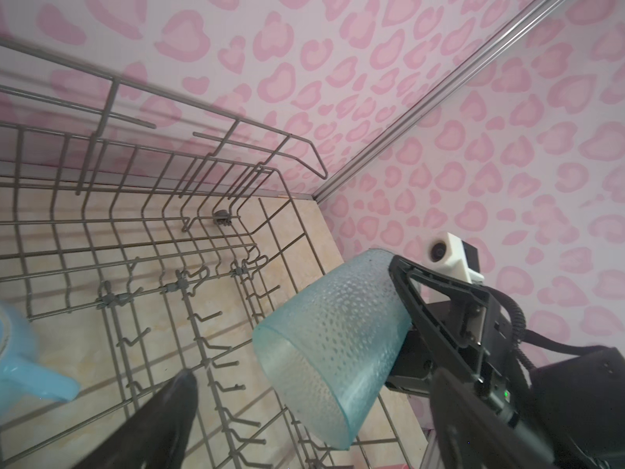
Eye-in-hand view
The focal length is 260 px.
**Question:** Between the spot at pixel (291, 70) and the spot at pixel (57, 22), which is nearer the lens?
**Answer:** the spot at pixel (57, 22)

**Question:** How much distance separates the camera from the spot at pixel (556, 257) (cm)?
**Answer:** 58.2 cm

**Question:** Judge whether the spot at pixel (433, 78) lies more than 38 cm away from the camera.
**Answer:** yes

